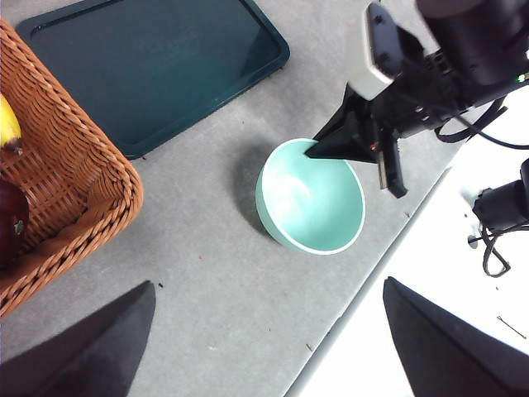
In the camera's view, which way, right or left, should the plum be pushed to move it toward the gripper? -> right
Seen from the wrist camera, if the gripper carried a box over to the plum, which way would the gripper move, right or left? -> left
